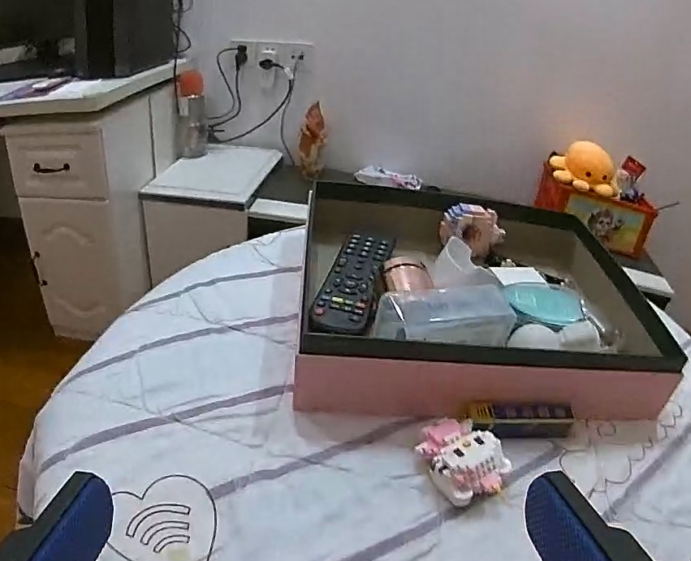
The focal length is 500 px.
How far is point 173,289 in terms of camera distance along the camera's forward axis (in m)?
0.399

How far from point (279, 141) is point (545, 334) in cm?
132.3

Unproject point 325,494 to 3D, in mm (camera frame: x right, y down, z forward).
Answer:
(-10, 115, 254)

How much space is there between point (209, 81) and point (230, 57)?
0.105m

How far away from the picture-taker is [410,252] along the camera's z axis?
1.600 ft

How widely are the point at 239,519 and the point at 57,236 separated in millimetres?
1177

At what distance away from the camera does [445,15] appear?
126.5cm

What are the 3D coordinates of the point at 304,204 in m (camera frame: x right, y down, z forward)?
(-0.105, -0.202, 1.307)

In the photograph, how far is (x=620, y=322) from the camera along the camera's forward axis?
39.1cm

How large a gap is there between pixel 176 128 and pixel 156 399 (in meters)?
1.267

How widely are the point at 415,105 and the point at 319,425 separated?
4.242ft

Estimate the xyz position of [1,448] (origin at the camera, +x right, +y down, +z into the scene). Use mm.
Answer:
(-847, 396, 968)

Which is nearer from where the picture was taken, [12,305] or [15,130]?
[15,130]

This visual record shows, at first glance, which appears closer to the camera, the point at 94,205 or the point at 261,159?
the point at 94,205

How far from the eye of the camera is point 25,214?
1.115 meters

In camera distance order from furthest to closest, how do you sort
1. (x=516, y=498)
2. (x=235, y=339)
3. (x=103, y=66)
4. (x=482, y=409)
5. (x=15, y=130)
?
(x=103, y=66) > (x=15, y=130) > (x=235, y=339) > (x=482, y=409) > (x=516, y=498)

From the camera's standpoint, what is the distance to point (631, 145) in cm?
136.4

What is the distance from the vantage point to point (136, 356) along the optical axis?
32.3 centimetres

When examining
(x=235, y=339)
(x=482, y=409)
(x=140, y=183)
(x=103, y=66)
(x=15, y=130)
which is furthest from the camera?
(x=140, y=183)

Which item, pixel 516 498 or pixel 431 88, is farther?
pixel 431 88

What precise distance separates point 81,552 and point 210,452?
0.626ft

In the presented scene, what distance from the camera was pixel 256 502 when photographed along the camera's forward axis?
0.243 metres

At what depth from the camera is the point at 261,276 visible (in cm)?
42.7
